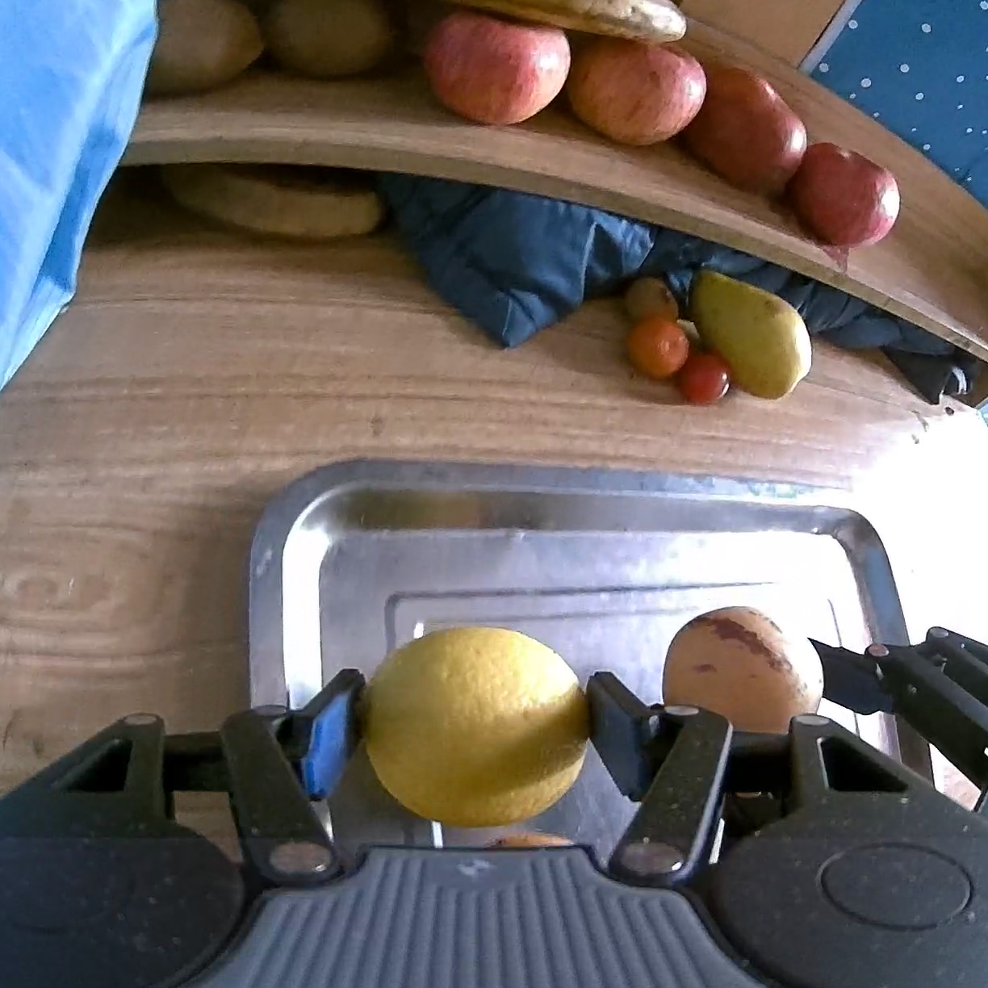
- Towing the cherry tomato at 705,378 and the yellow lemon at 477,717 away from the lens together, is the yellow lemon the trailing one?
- yes
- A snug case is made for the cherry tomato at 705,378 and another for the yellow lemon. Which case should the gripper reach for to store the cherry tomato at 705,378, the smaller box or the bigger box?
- the smaller box
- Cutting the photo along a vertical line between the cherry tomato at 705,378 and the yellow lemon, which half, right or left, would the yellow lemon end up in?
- left
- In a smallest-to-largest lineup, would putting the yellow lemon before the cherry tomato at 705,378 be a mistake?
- yes
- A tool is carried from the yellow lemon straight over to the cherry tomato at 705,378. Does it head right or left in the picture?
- right
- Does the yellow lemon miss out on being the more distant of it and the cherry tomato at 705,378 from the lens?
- yes
